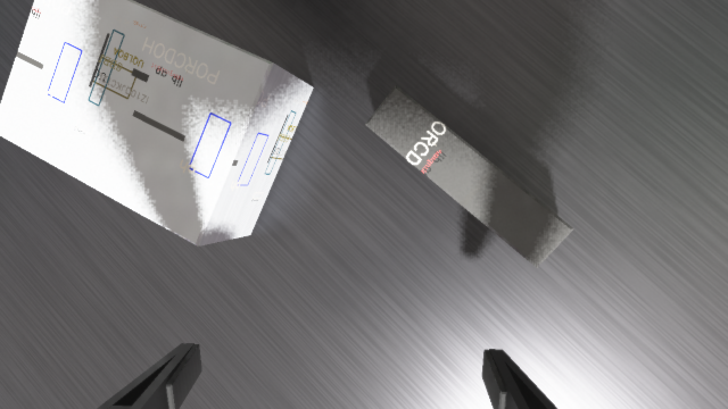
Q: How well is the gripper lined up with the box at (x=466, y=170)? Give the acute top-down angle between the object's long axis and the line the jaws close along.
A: 40°.
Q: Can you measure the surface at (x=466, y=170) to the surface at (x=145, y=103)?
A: 4 inches.
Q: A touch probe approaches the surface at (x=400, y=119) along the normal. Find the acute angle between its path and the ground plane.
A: 90°.
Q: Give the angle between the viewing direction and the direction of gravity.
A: 14°.
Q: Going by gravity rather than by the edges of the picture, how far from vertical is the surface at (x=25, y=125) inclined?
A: 90°.
